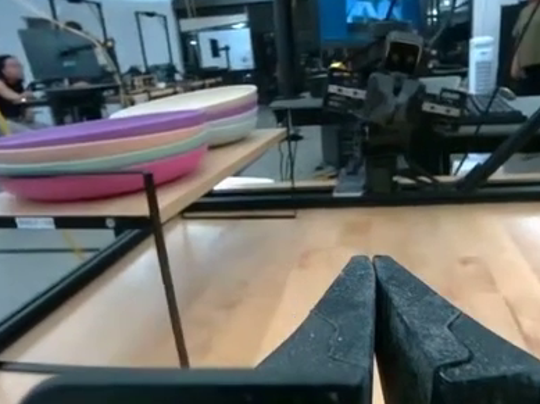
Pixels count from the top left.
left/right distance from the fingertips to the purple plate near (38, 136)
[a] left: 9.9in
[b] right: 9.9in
a
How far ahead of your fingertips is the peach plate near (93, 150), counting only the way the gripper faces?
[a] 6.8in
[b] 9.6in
b
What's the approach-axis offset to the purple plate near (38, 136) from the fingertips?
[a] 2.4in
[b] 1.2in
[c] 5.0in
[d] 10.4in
d
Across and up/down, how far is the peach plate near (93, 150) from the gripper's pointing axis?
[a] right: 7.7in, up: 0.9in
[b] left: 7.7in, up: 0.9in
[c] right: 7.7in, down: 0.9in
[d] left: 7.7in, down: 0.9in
d
